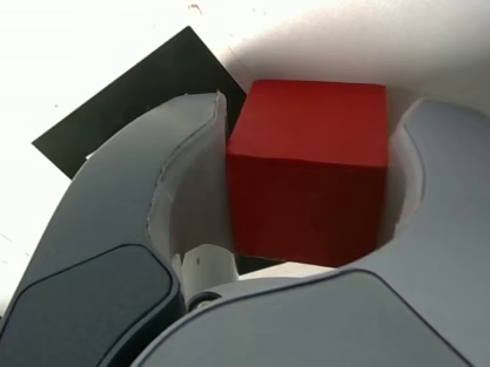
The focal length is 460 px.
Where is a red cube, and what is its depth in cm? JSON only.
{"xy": [311, 169], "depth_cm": 11.1}
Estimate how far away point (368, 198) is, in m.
0.110
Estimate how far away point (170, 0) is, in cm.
13.9
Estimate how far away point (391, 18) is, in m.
0.125
